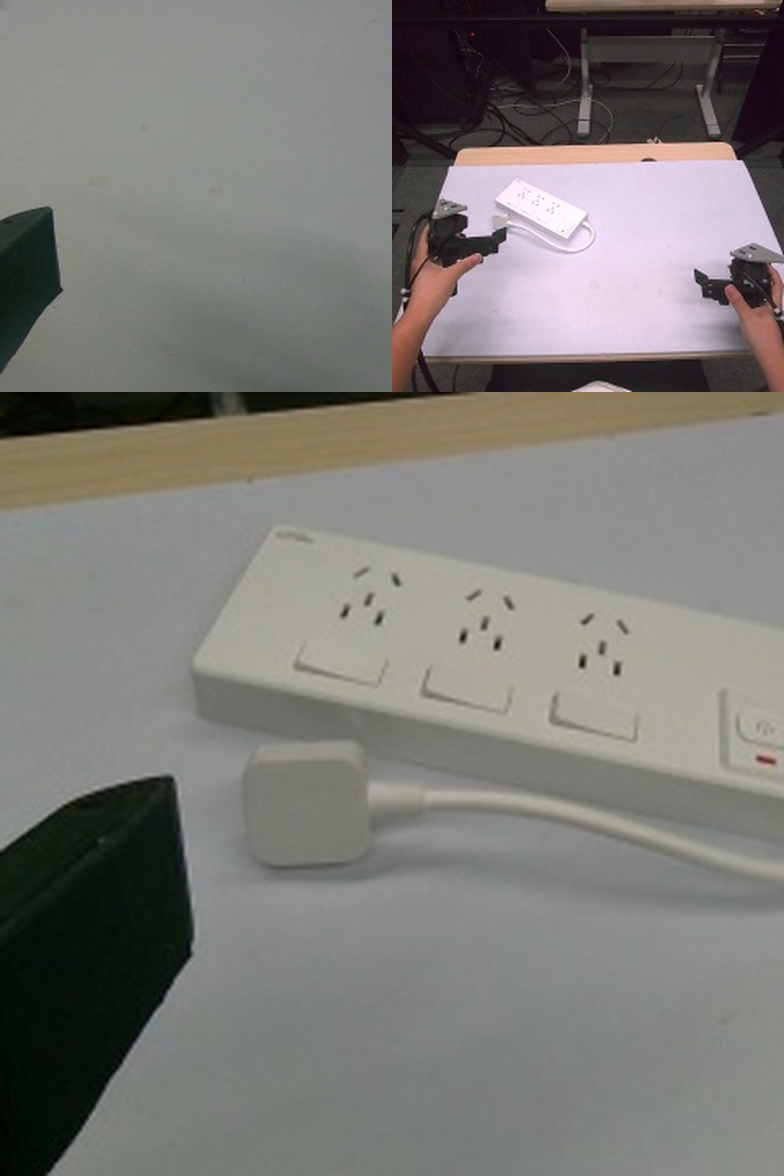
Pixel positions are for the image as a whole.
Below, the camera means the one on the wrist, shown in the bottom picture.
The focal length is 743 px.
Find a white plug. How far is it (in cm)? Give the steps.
Position in the image: (304, 802)
Edge pixels: (243, 808), (365, 801)
Apparent size = √((365 − 243)² + (808 − 801)²) = 122 px
Physical size ≈ 3.6 cm
Depth = focal length × physical size ÷ apparent size = 743 × 3.6 ÷ 122 = 21.9 cm
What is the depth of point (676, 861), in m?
0.25
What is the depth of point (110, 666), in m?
0.28
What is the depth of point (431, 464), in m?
0.38
